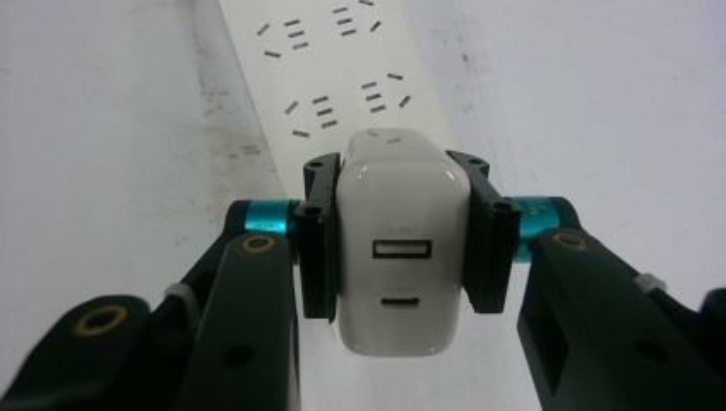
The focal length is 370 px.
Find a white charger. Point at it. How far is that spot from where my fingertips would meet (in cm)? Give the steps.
Where the fingertips would meet: pixel (392, 226), depth ≈ 11.2 cm
White charger: pixel (404, 189), depth ≈ 8.7 cm
Forward = object depth − fingertip depth = 8.7 − 11.2 = -2.5 cm
Right of the fingertips ≈ 0.1 cm
Down from the fingertips ≈ -1.0 cm
Straight-line distance = √(forward² + right² + down²) = √((-2.5)² + 0.1² + (-1.0)²) = 2.7 cm
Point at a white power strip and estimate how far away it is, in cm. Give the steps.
Location: (334, 71)
Edge pixels: (254, 102), (415, 46)
Span in pixels = √((415 − 254)² + (102 − 46)²) = 170 px
Actual span ≈ 8.6 cm
Distance = focal length × actual span ÷ span in pixels = 370 × 8.6 ÷ 170 = 18.7 cm
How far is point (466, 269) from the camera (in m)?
0.096
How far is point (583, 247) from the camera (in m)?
0.074
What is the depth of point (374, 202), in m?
0.088
